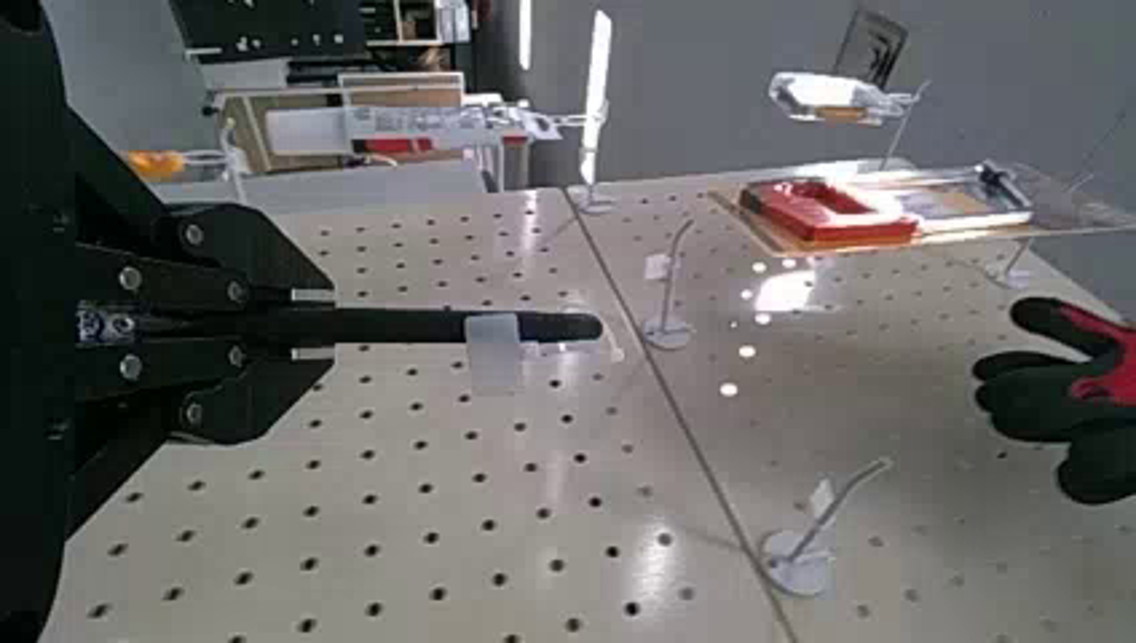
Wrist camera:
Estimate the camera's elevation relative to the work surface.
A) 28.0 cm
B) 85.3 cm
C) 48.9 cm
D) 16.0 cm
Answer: A
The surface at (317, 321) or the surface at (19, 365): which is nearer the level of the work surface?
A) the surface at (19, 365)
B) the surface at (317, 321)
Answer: B
